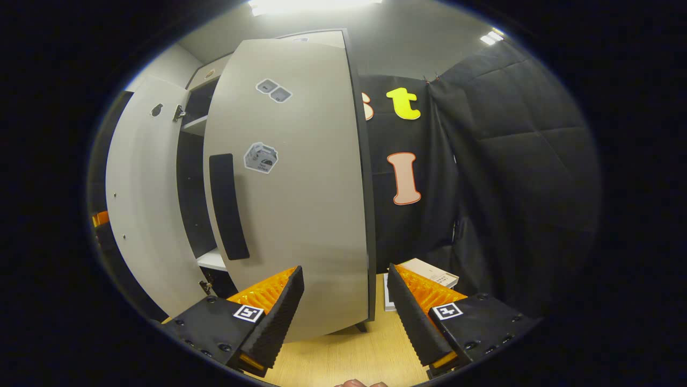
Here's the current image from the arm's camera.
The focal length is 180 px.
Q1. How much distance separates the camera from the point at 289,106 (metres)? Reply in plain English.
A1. Looks like 0.219 m.

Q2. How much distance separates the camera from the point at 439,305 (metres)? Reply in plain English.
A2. Looks like 0.064 m.

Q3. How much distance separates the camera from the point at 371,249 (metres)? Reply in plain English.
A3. Looks like 0.305 m.

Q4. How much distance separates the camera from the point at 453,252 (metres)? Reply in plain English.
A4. Looks like 0.754 m.

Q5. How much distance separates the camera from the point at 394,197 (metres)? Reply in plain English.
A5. Looks like 0.788 m.

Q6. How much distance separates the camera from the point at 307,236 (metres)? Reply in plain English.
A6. Looks like 0.252 m.

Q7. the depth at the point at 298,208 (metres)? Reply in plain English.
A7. The depth is 0.243 m.

